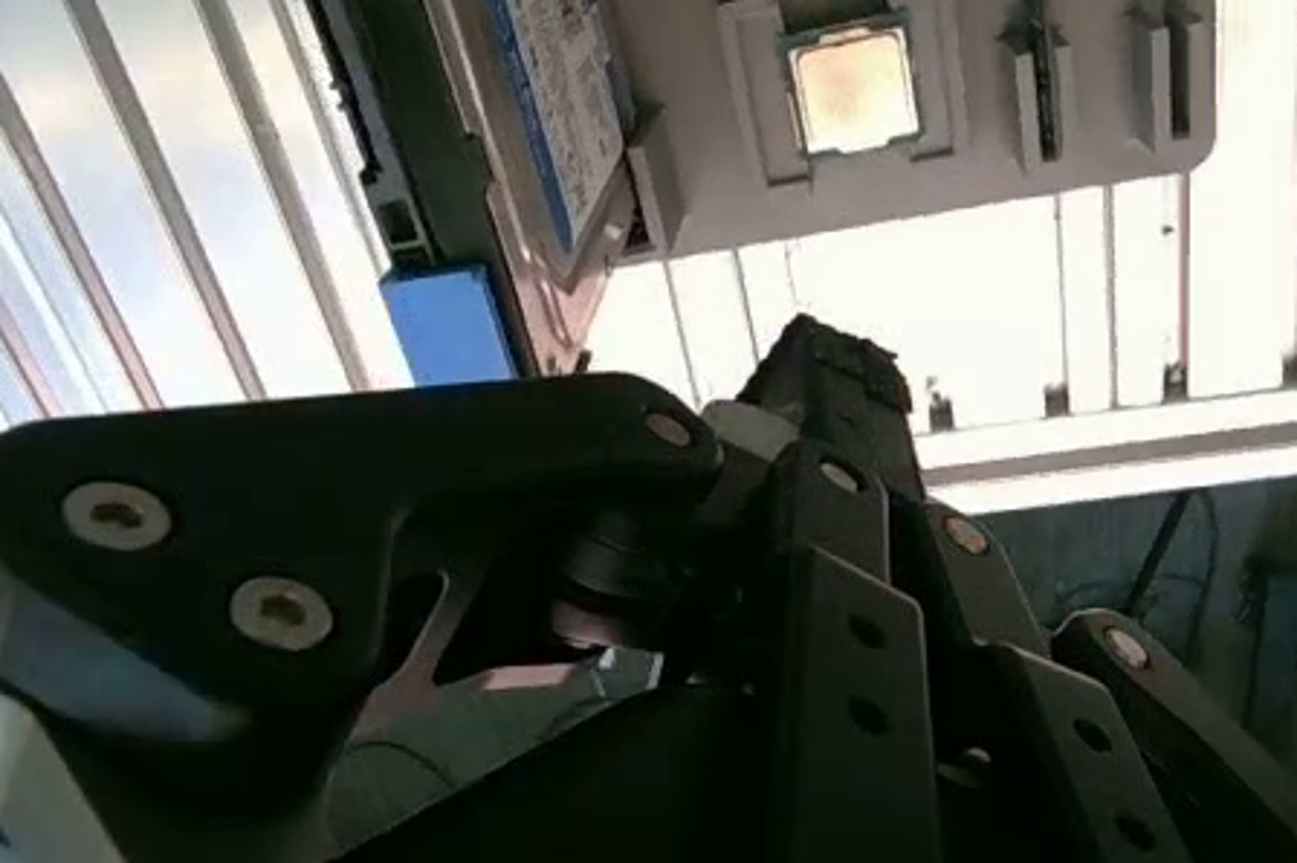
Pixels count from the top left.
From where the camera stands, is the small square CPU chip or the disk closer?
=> the disk
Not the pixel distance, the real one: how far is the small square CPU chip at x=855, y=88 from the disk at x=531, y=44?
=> around 4 inches
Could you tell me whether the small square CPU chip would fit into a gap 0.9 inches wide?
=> no
